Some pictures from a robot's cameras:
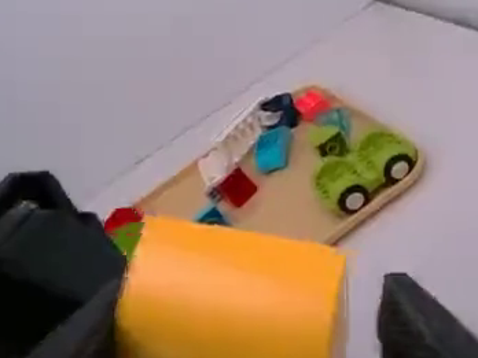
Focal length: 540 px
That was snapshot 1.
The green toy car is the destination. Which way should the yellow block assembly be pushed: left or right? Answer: right
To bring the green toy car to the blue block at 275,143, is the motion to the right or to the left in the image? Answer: left
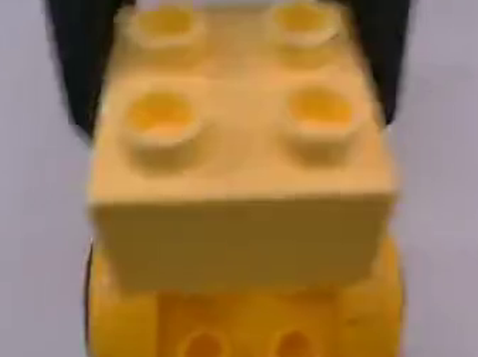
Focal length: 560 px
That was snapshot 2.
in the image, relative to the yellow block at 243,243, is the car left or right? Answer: left
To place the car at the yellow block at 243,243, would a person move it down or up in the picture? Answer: up
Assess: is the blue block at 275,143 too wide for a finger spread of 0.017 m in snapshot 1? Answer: yes
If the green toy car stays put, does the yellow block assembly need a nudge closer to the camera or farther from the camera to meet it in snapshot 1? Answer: farther
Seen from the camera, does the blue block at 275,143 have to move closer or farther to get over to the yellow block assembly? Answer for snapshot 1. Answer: closer
